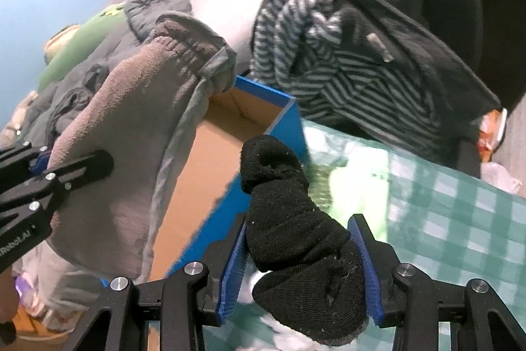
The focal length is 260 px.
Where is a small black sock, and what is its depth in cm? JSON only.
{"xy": [312, 292], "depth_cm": 8.2}
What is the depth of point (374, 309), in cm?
6.9
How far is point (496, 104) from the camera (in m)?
0.352
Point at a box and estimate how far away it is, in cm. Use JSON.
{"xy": [205, 201], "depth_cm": 35.3}
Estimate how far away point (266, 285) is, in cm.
8.9
